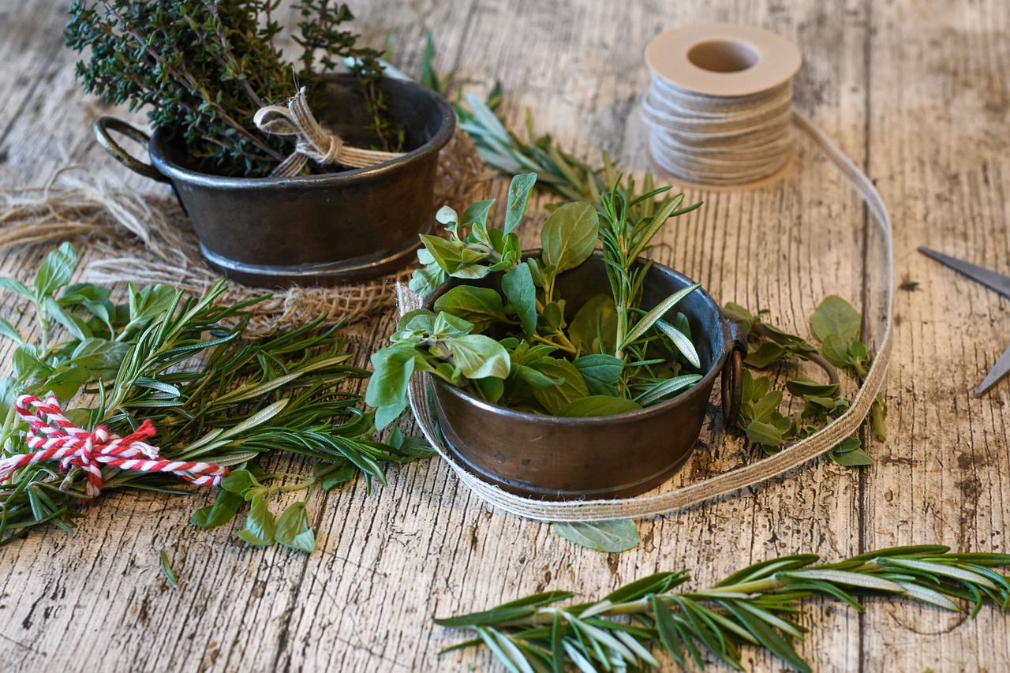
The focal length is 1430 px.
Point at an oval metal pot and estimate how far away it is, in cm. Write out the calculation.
Position in the image: (310, 202)
Edges: (186, 211), (435, 178)
Span in pixels = √((435 − 186)² + (211 − 178)²) = 251 px
Actual span ≈ 10.3 cm
Distance from the camera = focal length × actual span / span in pixels = 1430 × 10.3 / 251 = 58.7 cm
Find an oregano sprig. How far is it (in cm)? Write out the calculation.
Position in the image: (810, 392)
Edges: (765, 312), (834, 461)
Span in pixels = √((834 − 765)² + (461 − 312)²) = 164 px
Actual span ≈ 6.4 cm
Distance from the camera = focal length × actual span / span in pixels = 1430 × 6.4 / 164 = 55.8 cm
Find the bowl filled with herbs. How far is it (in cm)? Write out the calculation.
Position in the image: (562, 349)
Edges: (399, 323), (735, 380)
Span in pixels = √((735 − 399)² + (380 − 323)²) = 341 px
Actual span ≈ 12.4 cm
Distance from the camera = focal length × actual span / span in pixels = 1430 × 12.4 / 341 = 52.0 cm
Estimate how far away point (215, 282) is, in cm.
60.4
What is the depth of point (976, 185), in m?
0.686
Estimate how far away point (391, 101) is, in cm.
63.6
